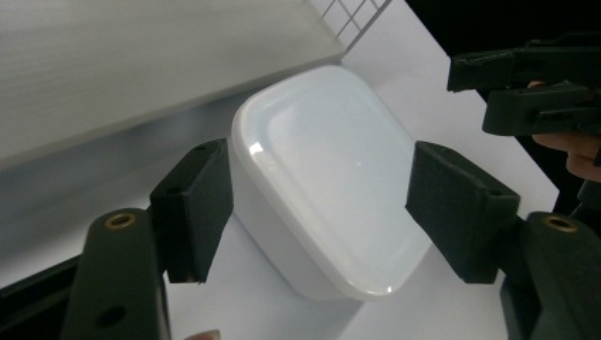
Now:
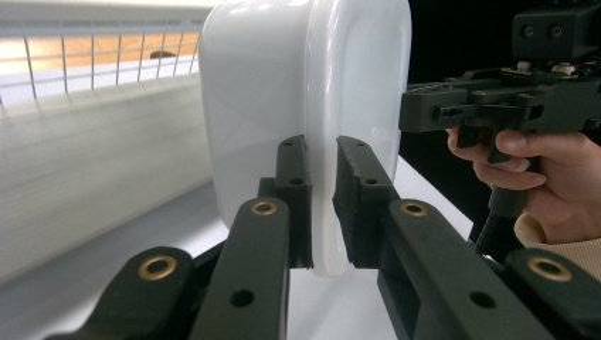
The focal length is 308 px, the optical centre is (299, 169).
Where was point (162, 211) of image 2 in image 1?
[187, 115]
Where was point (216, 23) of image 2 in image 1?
out of view
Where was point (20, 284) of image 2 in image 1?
out of view
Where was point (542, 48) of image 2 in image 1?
out of view
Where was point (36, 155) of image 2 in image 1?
out of view
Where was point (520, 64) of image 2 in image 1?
moved
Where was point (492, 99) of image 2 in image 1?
moved
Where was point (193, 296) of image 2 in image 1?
on the gripper
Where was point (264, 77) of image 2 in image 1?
out of view
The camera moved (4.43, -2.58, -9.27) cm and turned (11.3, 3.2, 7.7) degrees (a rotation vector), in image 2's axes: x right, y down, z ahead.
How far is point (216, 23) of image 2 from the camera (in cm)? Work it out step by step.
Match in image 1: out of view, so can't triangulate
Estimated depth ≈ 15.8 cm
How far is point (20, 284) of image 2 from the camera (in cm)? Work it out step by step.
Match in image 1: out of view, so can't triangulate
Estimated depth ≈ 21.1 cm
